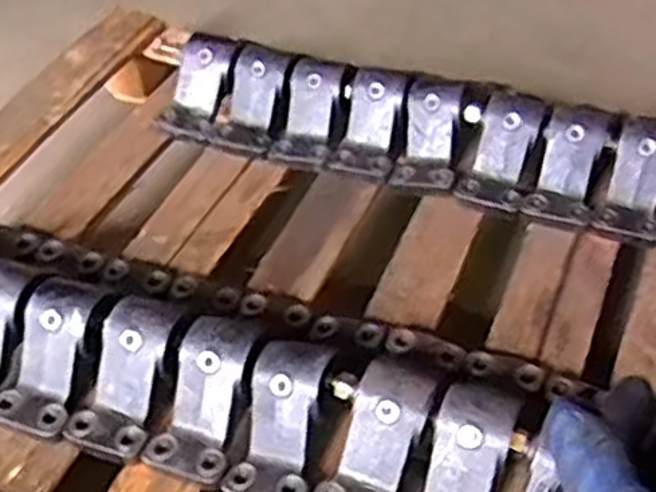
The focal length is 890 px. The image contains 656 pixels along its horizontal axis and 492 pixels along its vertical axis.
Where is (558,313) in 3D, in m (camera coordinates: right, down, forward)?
(0.257, 0.074, 0.968)

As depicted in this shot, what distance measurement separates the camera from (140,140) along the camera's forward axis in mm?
1203

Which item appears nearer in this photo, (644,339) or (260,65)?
(644,339)

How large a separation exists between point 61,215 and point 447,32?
91.9 centimetres

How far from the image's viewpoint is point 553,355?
0.919 metres

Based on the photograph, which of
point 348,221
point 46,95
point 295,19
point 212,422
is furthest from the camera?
point 295,19

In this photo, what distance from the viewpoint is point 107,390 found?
87.9cm

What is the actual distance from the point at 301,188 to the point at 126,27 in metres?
0.420

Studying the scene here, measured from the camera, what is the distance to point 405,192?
1.105m

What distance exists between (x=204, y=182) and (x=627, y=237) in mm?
526

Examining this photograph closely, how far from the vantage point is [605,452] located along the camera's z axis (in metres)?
0.320

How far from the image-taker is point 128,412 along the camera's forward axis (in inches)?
34.31

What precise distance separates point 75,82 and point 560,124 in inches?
26.11

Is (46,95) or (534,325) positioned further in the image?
(46,95)

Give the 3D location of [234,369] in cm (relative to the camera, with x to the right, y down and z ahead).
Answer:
(-8.7, 11.7, 84.3)

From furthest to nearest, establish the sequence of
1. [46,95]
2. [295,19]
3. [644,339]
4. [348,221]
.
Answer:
[295,19] > [46,95] > [348,221] > [644,339]

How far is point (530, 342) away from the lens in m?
0.933

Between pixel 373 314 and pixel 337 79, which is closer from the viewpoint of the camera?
pixel 373 314

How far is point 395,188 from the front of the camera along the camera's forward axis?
3.656ft

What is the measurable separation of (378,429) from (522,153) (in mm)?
435

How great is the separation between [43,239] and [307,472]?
1.465ft

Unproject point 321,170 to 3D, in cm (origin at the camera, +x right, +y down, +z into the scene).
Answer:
(-0.6, -9.5, 115.2)

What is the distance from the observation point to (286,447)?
0.818m
